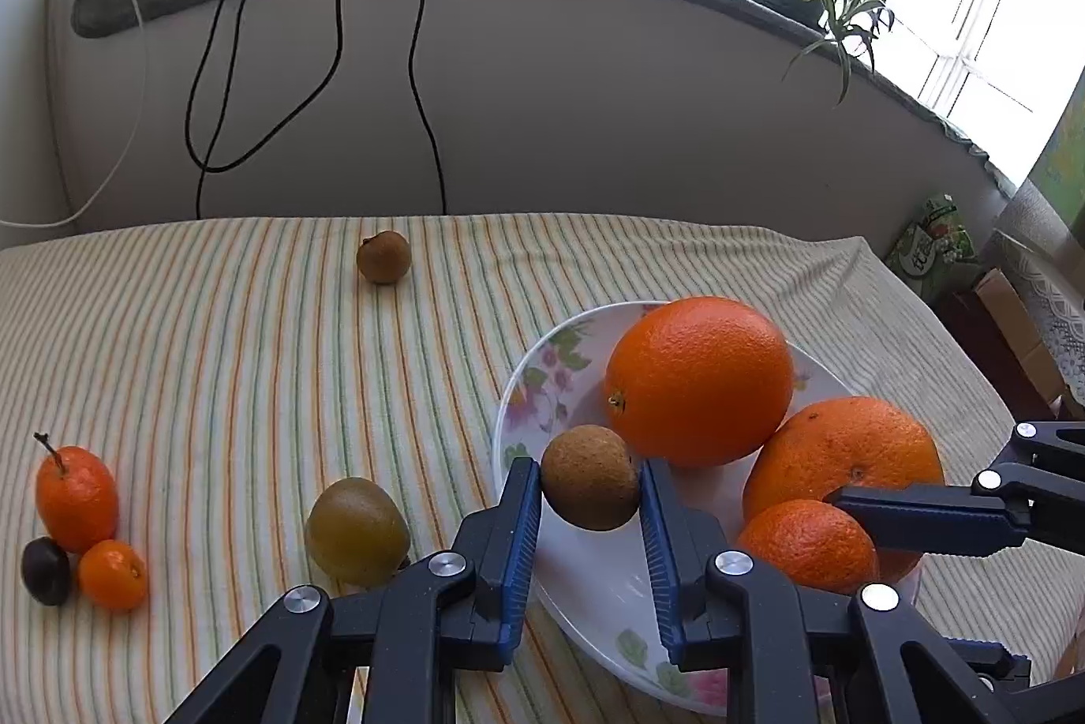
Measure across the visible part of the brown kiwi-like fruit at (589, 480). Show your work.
Physical size ≈ 2.6 cm
Endpoints: (569, 429), (608, 529)
Apparent size = √((608 − 569)² + (529 − 429)²) = 107 px
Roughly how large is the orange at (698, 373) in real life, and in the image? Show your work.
Physical size ≈ 6.0 cm
Endpoints: (698, 297), (698, 467)
Apparent size = 467 − 297 = 170 px
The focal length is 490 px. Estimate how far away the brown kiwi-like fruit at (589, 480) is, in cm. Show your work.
Depth = focal length × physical size / apparent size = 490 × 2.6 / 107 = 11.9 cm
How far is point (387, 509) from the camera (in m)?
0.126
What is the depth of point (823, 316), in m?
0.321
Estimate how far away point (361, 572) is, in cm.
11.6
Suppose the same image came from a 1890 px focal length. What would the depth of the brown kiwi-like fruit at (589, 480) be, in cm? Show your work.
Depth = focal length × physical size / apparent size = 1890 × 2.6 / 107 = 45.9 cm
